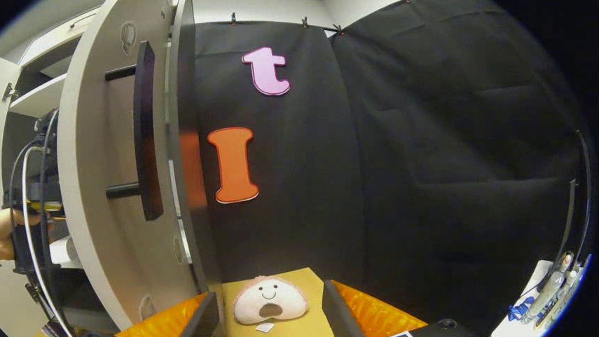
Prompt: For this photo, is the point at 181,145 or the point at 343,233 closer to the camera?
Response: Going with the point at 181,145.

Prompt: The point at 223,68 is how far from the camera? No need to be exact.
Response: 32 in.

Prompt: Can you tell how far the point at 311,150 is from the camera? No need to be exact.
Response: Somewhere near 36 in.

